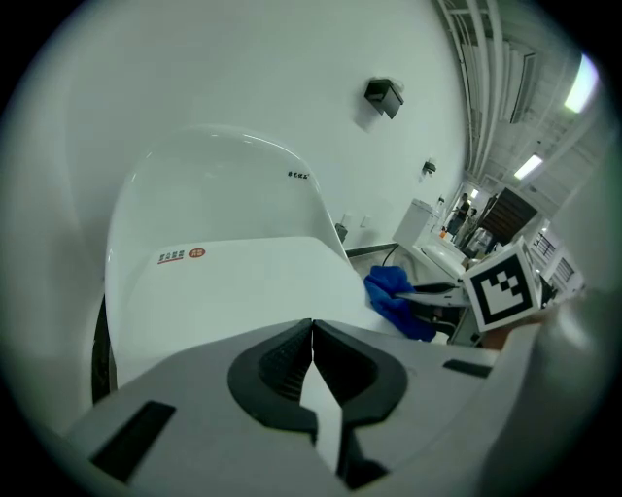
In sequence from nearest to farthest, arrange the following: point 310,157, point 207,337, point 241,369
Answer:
point 241,369 → point 207,337 → point 310,157

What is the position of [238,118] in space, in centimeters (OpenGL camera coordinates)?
(-21.9, 39.8, -33.6)

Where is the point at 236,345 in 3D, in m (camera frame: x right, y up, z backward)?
(-0.039, -0.051, -0.064)

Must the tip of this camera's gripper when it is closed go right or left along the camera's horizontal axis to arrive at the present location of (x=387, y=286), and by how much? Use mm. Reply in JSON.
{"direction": "right", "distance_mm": 118}

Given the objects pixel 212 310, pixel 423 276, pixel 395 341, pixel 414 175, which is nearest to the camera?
pixel 395 341

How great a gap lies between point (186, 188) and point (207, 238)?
0.084 m

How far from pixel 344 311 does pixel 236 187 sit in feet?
0.855

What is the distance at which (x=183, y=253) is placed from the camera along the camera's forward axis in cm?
15.6

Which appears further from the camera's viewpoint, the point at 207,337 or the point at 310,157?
the point at 310,157

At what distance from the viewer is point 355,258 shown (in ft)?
4.210

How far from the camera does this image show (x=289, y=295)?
0.182 metres

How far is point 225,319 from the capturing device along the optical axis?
0.420 ft

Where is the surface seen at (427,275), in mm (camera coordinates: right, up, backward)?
(836, -194, -877)

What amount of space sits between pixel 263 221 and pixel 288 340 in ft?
0.785

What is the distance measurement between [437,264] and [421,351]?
3.358 feet

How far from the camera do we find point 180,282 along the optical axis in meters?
0.132

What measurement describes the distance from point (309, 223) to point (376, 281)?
0.192 meters

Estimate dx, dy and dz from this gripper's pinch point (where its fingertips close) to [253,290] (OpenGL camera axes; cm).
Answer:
(-7.7, 0.2, -5.7)

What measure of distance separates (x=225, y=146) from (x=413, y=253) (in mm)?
1091

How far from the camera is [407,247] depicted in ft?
2.963

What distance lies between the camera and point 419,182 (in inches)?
50.62

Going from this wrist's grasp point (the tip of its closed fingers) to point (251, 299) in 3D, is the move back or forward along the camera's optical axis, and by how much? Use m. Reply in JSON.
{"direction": "forward", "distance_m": 0.047}

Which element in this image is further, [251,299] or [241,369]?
[251,299]

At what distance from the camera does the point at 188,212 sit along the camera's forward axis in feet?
0.592

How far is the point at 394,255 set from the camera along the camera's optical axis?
1.123m

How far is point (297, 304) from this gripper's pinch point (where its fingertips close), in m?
0.072

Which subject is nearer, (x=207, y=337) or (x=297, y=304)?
(x=207, y=337)
